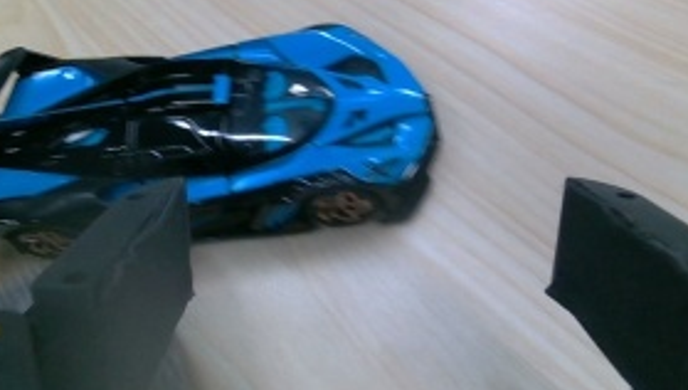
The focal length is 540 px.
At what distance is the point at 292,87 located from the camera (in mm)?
166

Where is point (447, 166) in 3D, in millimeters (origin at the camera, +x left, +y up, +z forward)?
(-33, 9, 173)

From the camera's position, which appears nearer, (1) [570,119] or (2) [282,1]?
(1) [570,119]

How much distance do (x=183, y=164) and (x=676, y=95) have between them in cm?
16.0

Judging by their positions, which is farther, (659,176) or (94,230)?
(659,176)

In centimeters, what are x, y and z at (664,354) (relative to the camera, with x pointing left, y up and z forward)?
(-4.3, -2.2, 7.4)

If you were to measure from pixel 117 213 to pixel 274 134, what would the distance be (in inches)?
3.00

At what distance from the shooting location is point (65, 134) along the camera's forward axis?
0.521 ft

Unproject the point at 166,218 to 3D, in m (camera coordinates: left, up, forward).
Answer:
(0.029, -0.004, 0.085)

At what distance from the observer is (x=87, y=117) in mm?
159

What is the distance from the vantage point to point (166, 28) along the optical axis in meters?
0.227

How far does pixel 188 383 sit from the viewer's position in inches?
5.72

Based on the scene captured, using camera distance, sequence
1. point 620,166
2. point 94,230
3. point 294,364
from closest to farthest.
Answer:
point 94,230 → point 294,364 → point 620,166

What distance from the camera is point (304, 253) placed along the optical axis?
16.3cm

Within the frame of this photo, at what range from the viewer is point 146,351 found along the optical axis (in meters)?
0.078

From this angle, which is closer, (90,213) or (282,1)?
(90,213)

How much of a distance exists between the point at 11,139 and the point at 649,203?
17.0cm

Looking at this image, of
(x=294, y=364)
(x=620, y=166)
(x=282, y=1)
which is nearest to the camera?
(x=294, y=364)

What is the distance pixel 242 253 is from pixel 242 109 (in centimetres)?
4.4

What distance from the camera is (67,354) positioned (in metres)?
0.065

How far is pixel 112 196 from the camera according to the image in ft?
0.491

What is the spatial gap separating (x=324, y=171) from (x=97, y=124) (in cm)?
7.0

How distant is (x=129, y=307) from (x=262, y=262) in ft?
0.297
